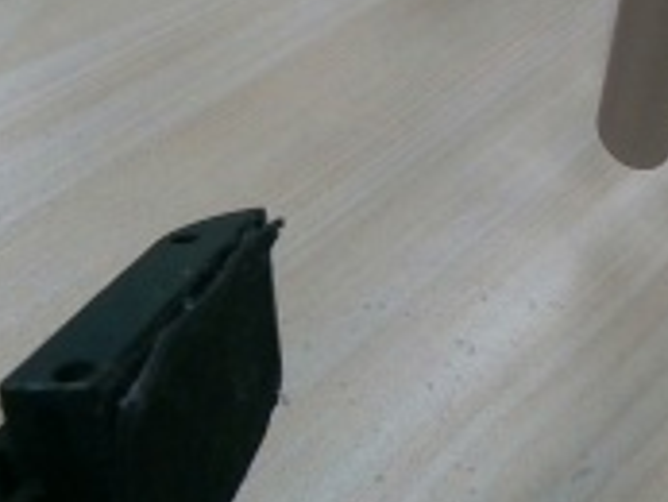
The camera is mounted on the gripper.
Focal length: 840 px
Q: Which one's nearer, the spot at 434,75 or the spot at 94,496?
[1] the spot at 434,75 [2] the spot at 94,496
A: 2
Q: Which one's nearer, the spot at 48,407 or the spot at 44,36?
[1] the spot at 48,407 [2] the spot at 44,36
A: 1
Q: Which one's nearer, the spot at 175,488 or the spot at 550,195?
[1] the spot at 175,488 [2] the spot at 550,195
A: 1
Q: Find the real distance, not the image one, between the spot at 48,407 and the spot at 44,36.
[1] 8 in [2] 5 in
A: 1
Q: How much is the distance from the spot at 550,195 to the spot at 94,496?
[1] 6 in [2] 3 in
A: 1
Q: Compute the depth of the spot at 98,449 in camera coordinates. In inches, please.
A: 3 in
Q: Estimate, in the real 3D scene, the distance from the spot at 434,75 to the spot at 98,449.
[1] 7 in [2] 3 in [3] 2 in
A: 1
